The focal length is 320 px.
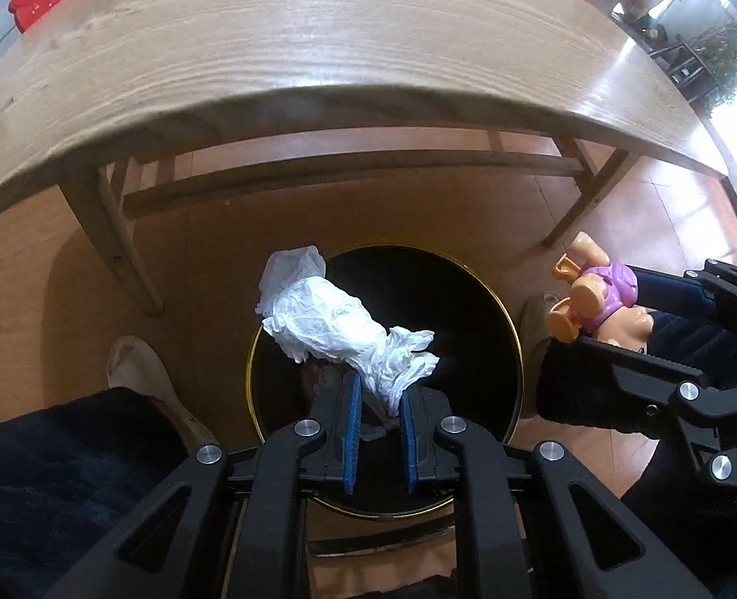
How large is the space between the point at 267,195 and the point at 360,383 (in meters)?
0.52

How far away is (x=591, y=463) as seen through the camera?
51.5cm

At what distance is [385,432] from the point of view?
0.45 m

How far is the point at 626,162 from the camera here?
32.3 centimetres

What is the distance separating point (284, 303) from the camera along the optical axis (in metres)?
0.13

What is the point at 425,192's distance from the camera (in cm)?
59.5

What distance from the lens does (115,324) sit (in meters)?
0.43

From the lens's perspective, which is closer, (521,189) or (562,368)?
(562,368)

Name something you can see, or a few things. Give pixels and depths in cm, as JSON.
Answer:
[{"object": "shoe", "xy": [141, 371], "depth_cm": 38.4}, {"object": "toy", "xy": [594, 301], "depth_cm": 8.8}, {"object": "black gold-rimmed trash bin", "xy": [477, 313], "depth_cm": 30.1}, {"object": "crumpled white tissue", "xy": [333, 324], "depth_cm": 11.4}]

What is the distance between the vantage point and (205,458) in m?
0.07

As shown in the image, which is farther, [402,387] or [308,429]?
[402,387]

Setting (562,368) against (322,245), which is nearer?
(562,368)

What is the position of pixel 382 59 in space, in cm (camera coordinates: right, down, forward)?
(0.5, -9.1, 9.6)

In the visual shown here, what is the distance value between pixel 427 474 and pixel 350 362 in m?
0.05

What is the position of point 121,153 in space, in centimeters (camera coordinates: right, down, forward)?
(-9.1, -5.2, 8.1)

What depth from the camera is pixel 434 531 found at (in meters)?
0.35

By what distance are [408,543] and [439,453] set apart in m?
0.40

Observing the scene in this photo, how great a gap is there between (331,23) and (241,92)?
6.4cm
